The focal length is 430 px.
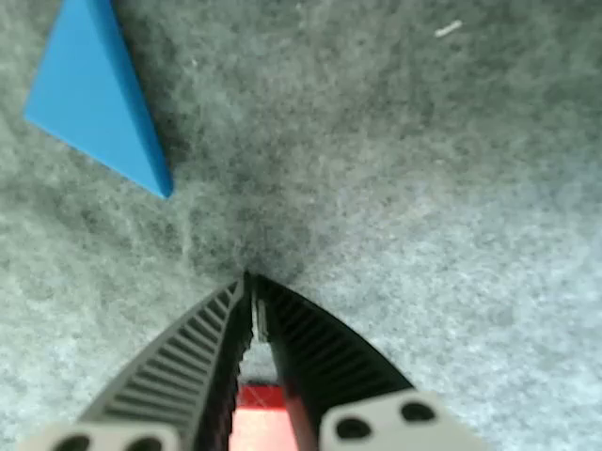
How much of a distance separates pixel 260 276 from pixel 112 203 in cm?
4.2

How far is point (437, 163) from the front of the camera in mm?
97

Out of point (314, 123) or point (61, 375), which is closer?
point (314, 123)

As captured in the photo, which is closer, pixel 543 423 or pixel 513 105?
pixel 513 105

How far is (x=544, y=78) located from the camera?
8.8 centimetres

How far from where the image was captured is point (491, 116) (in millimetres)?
92

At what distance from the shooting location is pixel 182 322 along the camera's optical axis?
0.098 metres

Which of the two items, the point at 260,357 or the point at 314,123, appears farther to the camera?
the point at 260,357

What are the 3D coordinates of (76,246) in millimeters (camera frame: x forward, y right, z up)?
(117, -58, -7)

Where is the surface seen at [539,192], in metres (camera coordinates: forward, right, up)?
(0.097, 0.056, 0.007)

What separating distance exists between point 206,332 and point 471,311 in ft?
0.228

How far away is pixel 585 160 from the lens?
93 millimetres

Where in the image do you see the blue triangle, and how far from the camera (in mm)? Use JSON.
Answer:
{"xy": [99, 99], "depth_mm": 86}

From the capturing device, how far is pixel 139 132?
3.51 inches

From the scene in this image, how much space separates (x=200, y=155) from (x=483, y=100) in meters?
0.064

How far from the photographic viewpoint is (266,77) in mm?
92

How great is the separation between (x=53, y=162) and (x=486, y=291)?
0.114 meters

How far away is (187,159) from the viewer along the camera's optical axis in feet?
0.336
